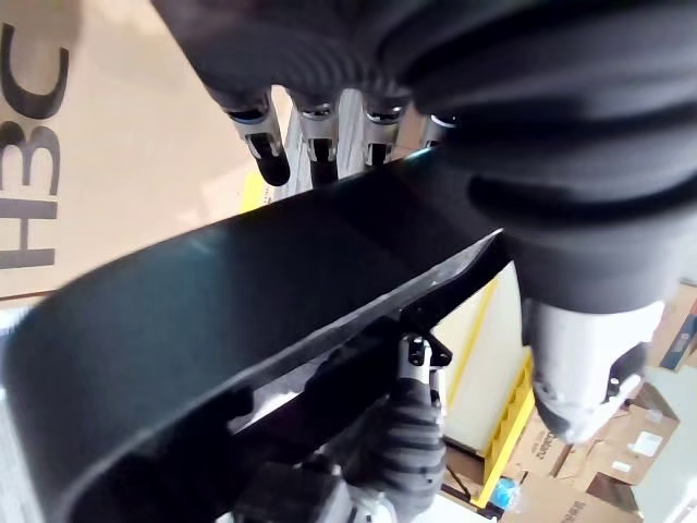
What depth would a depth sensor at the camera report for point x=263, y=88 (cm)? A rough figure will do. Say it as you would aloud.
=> Nine centimetres.
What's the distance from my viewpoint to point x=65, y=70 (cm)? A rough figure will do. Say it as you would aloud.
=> Twenty-two centimetres.
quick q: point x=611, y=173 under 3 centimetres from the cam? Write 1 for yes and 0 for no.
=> 0
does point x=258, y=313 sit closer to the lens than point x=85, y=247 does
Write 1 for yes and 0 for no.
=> 1
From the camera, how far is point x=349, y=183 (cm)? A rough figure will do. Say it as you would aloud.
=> Ten centimetres.
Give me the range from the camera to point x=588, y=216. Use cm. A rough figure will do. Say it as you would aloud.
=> Seven centimetres.
